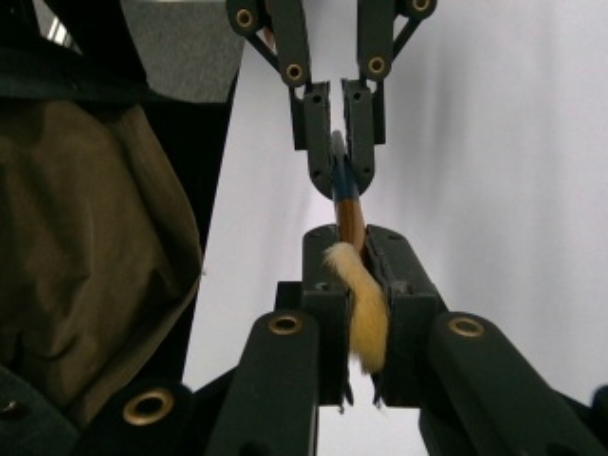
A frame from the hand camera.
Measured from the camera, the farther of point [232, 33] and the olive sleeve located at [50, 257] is point [232, 33].
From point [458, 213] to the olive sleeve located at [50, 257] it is 29.2 cm.
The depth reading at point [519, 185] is 23.6 cm.
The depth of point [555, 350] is 20.7 cm.
